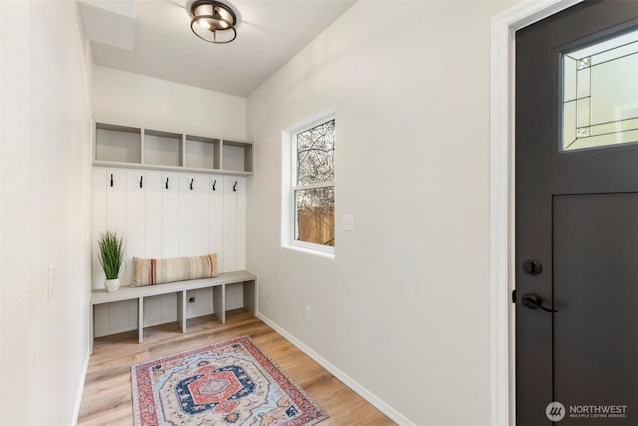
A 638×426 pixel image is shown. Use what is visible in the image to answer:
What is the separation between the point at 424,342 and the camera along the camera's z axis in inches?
65.6

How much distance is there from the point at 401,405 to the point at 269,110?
115 inches

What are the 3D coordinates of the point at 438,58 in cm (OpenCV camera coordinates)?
(64, -83, 158)

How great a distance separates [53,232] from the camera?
1.14 metres

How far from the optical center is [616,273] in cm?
108

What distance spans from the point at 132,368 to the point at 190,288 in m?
0.88

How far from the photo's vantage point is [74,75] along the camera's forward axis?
1684mm

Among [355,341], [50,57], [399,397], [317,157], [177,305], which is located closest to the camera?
[50,57]

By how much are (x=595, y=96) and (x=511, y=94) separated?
28 cm

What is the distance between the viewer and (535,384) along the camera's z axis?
1285mm

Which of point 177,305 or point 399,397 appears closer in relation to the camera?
point 399,397

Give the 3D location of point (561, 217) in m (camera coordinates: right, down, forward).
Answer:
(0.99, 0.02, 1.20)

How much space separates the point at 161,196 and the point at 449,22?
10.3 ft

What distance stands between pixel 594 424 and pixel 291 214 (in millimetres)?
2477

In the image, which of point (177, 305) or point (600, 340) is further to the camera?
point (177, 305)

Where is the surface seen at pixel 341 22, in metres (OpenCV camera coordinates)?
(0.17, -1.44, 2.24)

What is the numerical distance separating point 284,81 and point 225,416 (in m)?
2.84

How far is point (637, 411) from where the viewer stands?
3.44ft

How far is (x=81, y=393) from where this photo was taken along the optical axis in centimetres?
203

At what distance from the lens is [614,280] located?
3.57ft

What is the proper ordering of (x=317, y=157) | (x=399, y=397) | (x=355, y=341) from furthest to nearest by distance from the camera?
1. (x=317, y=157)
2. (x=355, y=341)
3. (x=399, y=397)

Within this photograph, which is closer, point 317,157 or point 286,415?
point 286,415

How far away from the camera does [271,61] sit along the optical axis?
2.91 m
